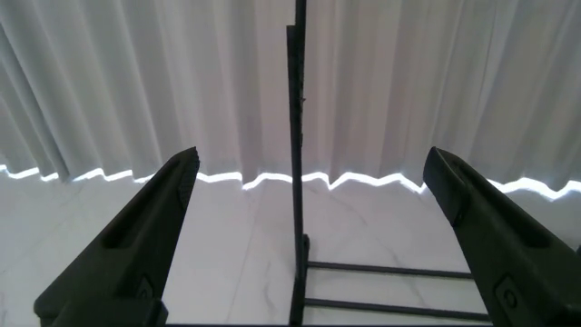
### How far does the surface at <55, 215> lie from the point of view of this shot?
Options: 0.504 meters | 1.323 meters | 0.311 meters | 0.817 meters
1.323 meters

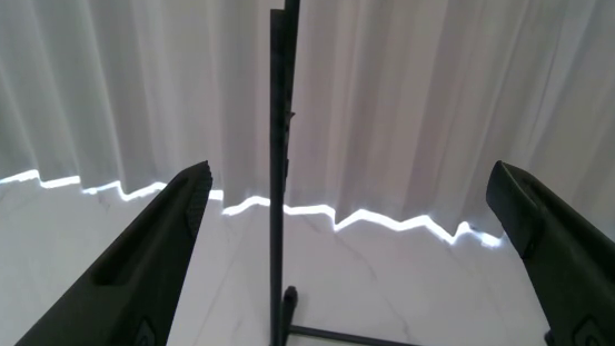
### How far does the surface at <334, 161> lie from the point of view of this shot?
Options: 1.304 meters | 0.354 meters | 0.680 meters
1.304 meters

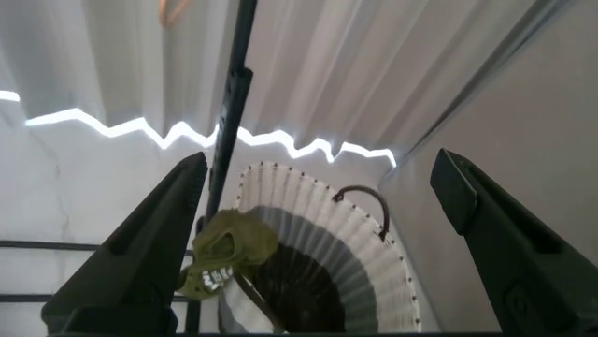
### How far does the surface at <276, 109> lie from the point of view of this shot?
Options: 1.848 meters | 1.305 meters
1.305 meters

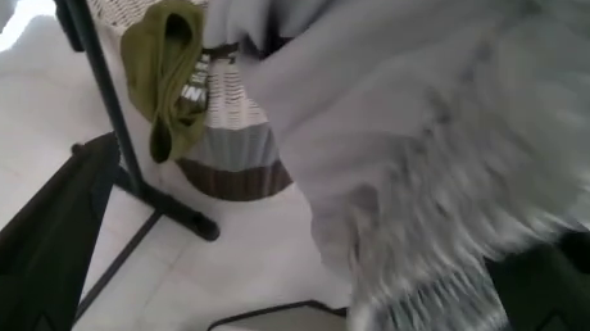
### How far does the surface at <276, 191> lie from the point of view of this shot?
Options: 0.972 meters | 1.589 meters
0.972 meters

